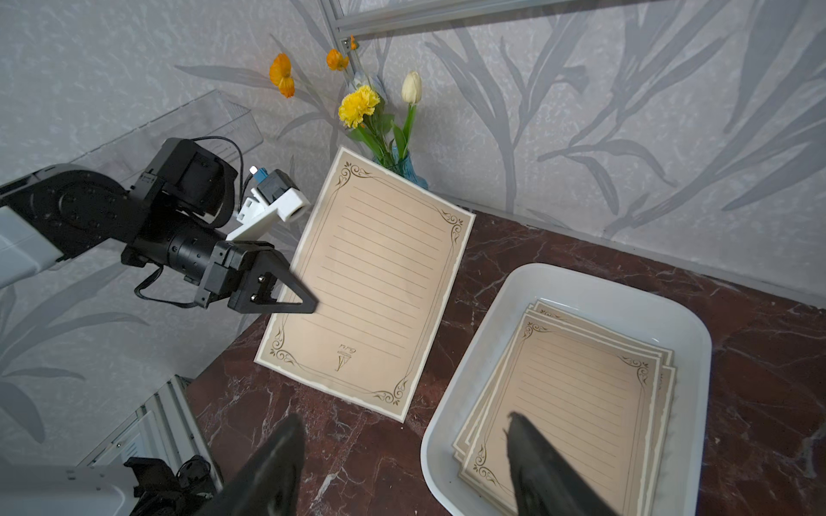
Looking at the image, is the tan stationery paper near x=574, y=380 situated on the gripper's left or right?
right

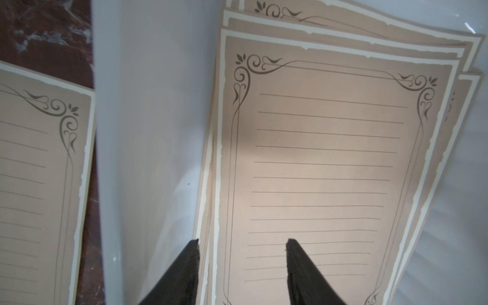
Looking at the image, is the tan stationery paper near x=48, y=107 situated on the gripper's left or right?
left

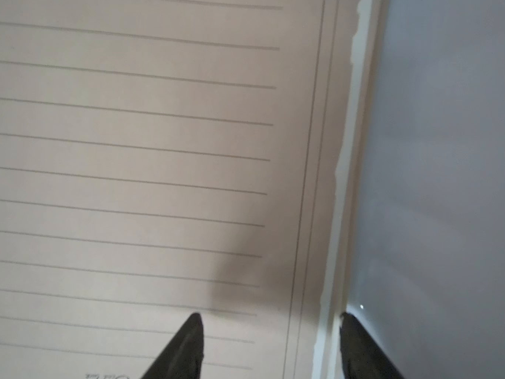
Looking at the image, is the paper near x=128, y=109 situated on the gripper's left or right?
left

